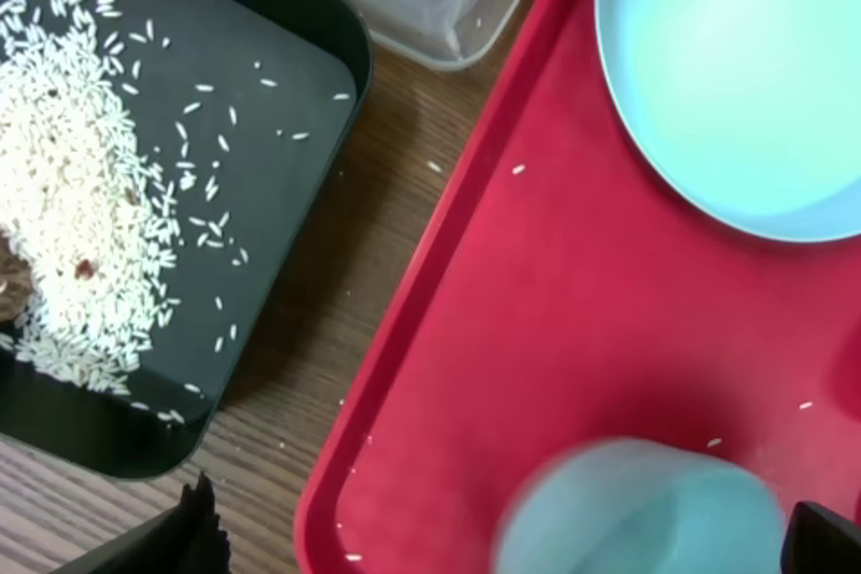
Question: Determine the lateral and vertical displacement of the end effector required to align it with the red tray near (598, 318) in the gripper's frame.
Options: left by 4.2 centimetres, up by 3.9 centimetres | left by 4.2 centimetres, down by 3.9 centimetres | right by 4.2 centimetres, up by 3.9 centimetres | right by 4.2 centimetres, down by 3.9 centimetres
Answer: right by 4.2 centimetres, down by 3.9 centimetres

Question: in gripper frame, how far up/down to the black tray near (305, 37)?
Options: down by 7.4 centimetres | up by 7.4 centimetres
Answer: up by 7.4 centimetres

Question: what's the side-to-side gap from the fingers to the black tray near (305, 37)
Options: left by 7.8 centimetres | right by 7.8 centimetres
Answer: left by 7.8 centimetres

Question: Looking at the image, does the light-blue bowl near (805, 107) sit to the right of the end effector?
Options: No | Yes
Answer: Yes

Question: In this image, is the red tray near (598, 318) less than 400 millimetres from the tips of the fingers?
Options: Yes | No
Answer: Yes

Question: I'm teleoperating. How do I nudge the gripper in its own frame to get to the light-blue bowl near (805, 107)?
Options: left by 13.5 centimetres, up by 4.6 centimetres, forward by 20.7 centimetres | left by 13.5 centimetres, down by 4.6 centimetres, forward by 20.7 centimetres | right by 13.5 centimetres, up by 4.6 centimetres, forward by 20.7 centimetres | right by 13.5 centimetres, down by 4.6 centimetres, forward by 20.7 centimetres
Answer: right by 13.5 centimetres, up by 4.6 centimetres, forward by 20.7 centimetres

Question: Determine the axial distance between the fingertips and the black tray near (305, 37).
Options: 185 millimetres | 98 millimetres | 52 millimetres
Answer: 185 millimetres

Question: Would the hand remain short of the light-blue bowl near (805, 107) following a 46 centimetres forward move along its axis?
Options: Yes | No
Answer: No

